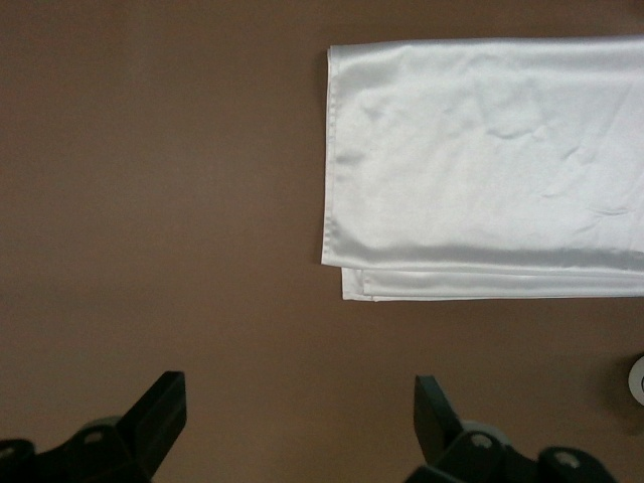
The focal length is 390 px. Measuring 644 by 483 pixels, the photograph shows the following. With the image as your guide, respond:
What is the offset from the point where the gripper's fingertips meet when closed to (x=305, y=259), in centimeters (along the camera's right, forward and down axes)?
(-1.9, 41.1, -4.3)

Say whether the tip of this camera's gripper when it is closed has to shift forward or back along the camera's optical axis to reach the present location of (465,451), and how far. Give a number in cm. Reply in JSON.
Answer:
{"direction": "back", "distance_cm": 6.3}

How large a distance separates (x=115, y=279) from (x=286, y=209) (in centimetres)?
28.2

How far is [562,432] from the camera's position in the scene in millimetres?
584

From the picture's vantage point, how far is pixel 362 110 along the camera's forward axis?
54.7 cm

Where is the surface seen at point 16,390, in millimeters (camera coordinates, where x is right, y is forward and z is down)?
(-487, 611, 229)

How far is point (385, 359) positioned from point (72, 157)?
0.555 meters

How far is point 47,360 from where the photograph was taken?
605 millimetres

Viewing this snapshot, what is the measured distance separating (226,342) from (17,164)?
411 millimetres

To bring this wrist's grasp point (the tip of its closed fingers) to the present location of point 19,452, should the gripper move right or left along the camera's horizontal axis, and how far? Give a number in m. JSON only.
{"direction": "left", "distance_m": 0.066}

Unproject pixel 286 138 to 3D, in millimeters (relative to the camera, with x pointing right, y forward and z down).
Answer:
(-56, 561, -155)

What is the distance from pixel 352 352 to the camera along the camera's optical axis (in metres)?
0.585

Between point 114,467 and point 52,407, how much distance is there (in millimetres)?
681

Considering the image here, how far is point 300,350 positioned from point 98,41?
1.766 ft

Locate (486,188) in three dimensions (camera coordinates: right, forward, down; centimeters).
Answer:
(23.0, 55.3, -8.1)

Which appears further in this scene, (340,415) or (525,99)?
(340,415)

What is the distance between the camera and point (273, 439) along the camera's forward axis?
0.603 m

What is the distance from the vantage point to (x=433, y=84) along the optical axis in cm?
54.0

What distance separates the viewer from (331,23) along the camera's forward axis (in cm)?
54.3

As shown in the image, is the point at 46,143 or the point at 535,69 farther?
the point at 46,143

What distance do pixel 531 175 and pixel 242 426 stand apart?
57.0 centimetres

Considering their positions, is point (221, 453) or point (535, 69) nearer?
point (535, 69)

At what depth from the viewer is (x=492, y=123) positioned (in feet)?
1.786

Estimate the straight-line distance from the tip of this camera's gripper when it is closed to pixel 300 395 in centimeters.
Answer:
46.3

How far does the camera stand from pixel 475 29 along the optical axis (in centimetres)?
53.6
